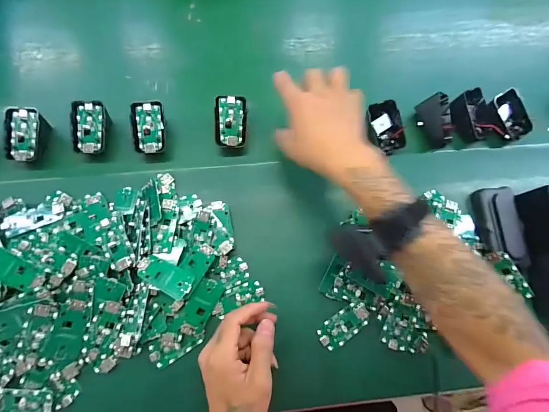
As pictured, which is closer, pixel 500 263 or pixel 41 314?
pixel 41 314

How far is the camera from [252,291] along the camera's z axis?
39.1cm

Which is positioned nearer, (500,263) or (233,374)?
(233,374)

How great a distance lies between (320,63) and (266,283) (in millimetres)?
750

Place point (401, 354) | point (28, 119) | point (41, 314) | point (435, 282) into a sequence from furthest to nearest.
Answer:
point (28, 119) > point (401, 354) > point (41, 314) > point (435, 282)

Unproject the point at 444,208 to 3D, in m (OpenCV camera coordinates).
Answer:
(0.221, 0.003, 0.424)

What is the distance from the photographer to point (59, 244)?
0.37 metres

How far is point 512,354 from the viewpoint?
0.856ft

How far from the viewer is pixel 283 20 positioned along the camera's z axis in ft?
2.88

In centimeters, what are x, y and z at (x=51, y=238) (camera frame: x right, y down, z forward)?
(-25.5, 3.7, 37.3)

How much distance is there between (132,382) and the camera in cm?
36.5

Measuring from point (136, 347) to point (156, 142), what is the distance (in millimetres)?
251

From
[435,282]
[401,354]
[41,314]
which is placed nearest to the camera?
[435,282]

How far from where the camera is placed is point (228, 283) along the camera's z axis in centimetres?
39.1

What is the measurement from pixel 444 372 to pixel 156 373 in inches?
12.71

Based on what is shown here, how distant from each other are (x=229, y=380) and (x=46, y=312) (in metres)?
0.21

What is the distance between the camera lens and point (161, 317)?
0.37 meters

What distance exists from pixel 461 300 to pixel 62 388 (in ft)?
1.35

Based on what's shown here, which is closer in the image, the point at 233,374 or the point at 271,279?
the point at 233,374

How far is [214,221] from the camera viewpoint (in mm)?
396

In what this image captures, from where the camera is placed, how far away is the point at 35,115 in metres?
0.42

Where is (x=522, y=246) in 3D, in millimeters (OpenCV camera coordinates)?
(305, 50, 401)

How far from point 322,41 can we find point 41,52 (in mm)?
688
